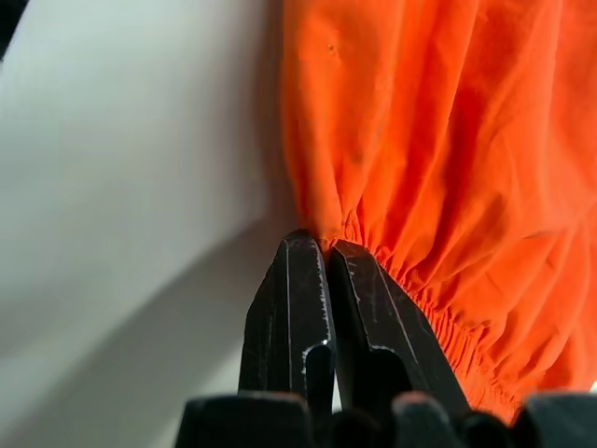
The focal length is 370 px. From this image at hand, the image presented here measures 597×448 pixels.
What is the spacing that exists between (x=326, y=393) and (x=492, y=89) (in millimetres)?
96

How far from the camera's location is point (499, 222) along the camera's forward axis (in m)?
0.115

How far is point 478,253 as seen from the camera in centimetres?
11.6

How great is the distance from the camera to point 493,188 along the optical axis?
111 millimetres

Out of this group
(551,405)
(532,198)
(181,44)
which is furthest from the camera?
(532,198)

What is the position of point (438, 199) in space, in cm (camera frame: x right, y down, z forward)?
(4.4, -0.7, 11.2)

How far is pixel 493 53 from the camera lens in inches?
4.07

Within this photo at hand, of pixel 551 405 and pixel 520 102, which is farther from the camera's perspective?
pixel 520 102

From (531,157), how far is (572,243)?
57 mm

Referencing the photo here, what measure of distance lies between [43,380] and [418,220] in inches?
4.15

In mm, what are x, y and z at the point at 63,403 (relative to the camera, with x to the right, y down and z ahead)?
(-56, 44, 89)

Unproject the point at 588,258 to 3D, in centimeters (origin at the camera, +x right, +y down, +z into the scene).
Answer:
(12.5, 1.5, 15.4)

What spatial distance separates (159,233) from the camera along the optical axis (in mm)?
90

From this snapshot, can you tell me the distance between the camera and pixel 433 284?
11.4 cm

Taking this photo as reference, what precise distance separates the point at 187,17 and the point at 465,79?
0.255 feet

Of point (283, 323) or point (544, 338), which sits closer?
point (283, 323)

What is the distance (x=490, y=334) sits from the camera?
0.436ft

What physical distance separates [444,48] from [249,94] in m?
0.053

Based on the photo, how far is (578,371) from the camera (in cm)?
16.5

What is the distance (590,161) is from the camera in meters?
0.134

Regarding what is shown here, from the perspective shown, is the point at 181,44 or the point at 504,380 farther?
the point at 504,380

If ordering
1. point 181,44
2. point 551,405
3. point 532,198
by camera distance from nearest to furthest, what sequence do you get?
point 551,405
point 181,44
point 532,198

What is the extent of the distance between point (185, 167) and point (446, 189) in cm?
7.6
